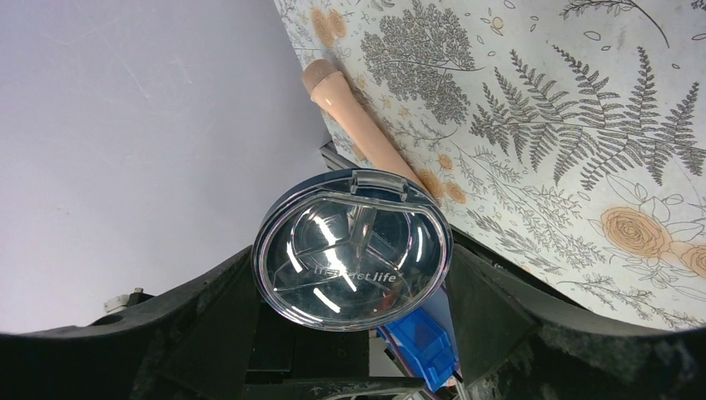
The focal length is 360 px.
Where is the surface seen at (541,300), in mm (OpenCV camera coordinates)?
(43, 23, 84)

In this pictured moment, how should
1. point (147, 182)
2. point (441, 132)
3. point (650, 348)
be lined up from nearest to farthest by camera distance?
1. point (650, 348)
2. point (441, 132)
3. point (147, 182)

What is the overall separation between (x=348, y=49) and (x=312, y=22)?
7.1cm

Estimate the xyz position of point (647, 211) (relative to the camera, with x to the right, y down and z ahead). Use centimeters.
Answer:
(17.4, 0.4, 21.3)

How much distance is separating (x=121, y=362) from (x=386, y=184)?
91 millimetres

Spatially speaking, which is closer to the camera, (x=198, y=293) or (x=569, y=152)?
(x=198, y=293)

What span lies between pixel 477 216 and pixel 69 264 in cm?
62.4

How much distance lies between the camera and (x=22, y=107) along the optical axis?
18.23 inches

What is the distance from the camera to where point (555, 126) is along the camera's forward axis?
9.14 inches

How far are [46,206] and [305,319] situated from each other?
1.896 ft

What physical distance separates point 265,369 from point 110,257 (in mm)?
526

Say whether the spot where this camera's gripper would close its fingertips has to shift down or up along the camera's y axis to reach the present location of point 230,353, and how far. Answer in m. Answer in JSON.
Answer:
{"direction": "down", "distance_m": 0.025}

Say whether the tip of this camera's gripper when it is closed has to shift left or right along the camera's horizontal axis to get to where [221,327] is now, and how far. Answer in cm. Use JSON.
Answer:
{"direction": "left", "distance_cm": 3.6}

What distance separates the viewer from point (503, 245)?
369mm

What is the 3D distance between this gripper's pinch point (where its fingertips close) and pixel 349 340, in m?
0.114

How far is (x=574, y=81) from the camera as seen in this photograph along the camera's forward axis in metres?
0.204

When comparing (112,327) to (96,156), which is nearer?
(112,327)

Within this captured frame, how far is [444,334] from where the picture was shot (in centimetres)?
73.7

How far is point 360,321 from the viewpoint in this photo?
0.473 ft

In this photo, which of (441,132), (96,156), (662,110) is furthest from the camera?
(96,156)

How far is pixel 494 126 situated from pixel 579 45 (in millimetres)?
93

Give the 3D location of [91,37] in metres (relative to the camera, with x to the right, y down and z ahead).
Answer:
(-0.349, -0.221, 0.470)

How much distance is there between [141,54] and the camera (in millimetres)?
507

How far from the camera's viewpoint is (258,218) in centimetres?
71.9

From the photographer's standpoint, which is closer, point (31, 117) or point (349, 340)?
point (349, 340)

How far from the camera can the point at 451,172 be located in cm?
36.8

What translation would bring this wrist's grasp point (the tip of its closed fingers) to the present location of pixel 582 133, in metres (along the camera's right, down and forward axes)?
(0.139, -0.061, 0.070)
